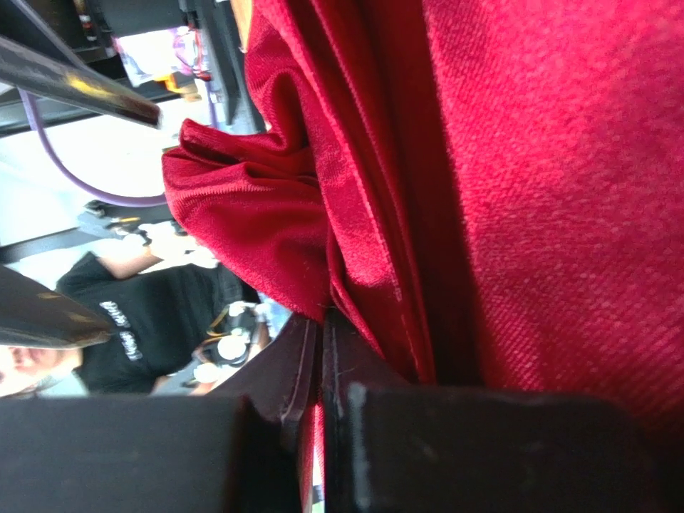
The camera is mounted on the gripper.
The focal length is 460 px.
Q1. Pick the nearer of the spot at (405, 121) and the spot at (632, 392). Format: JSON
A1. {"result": "spot at (632, 392)"}

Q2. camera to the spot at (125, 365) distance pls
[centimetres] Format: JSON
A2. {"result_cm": 90.5}

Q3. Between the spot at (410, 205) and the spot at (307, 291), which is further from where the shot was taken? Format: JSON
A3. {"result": "spot at (307, 291)"}

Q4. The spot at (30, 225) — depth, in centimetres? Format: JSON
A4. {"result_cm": 305.3}

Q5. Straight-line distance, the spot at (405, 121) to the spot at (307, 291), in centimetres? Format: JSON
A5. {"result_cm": 5.3}

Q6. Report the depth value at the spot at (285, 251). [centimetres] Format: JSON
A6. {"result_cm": 12.3}

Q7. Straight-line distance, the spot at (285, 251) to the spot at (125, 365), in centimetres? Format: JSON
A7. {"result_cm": 91.6}

